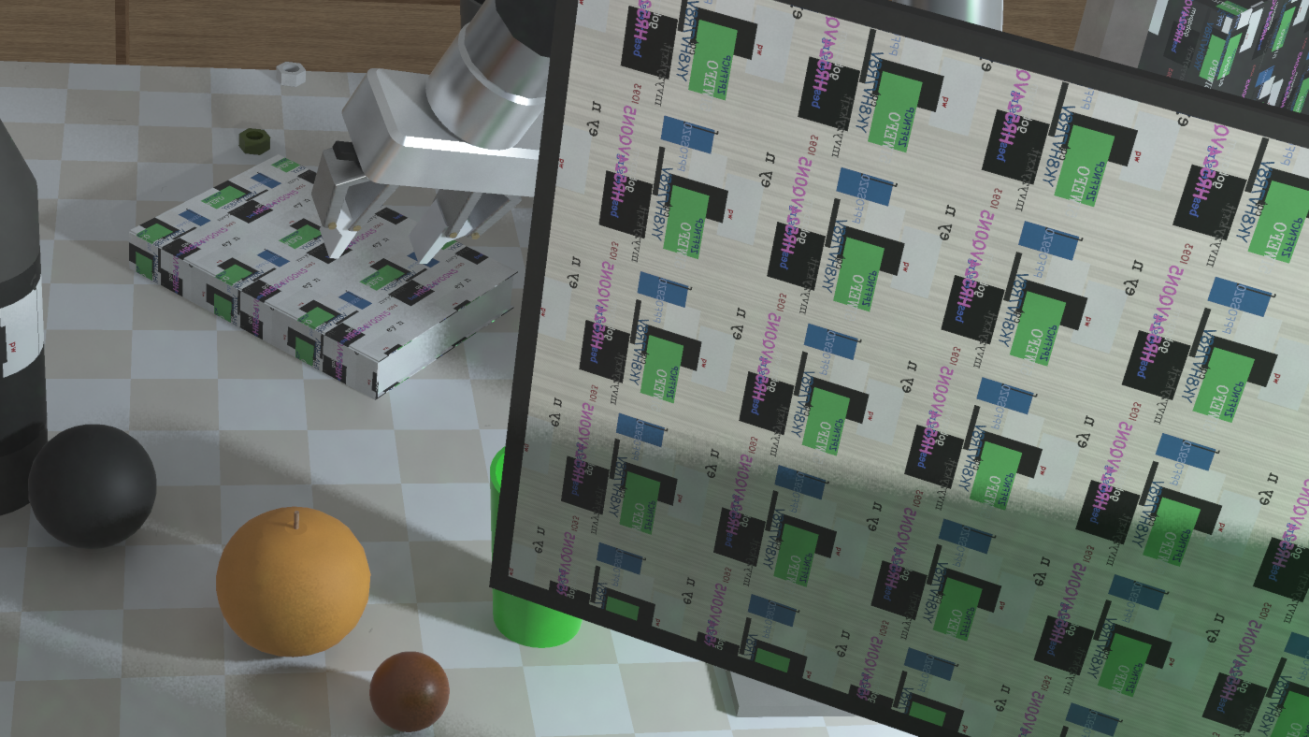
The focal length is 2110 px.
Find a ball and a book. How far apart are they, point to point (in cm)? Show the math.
Ball: pixel (92, 486), depth ~ 109.7 cm
Book: pixel (310, 296), depth ~ 131.0 cm
Difference across the image ~ 13.2 cm
Depth difference = 131.0 - 109.7 = 21.3 cm
Straight-line distance = sqrt(difference across the image**2 + depth difference**2) = sqrt(13.2**2 + 21.3**2) = 25.1 cm
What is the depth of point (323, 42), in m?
3.12
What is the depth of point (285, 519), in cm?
106.9
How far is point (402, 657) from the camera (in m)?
1.05
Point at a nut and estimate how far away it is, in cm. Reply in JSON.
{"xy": [291, 74], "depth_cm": 157.8}
